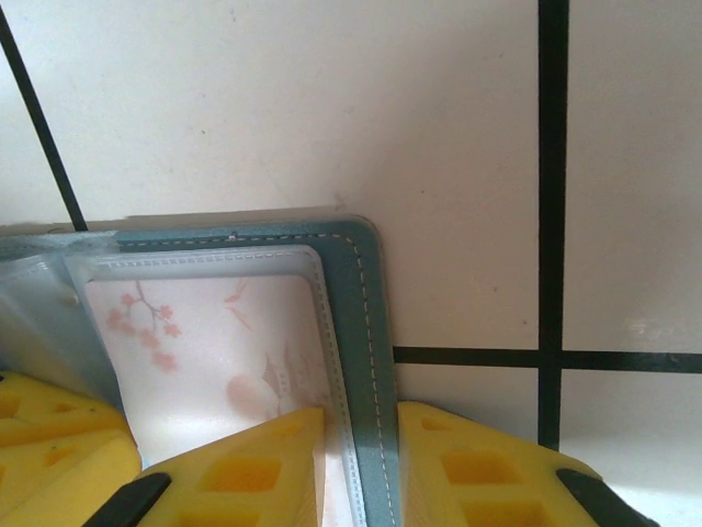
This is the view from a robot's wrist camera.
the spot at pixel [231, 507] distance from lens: 2.3 inches
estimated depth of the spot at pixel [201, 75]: 3.0 inches
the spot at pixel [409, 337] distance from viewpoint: 3.4 inches
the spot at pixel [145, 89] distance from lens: 3.2 inches
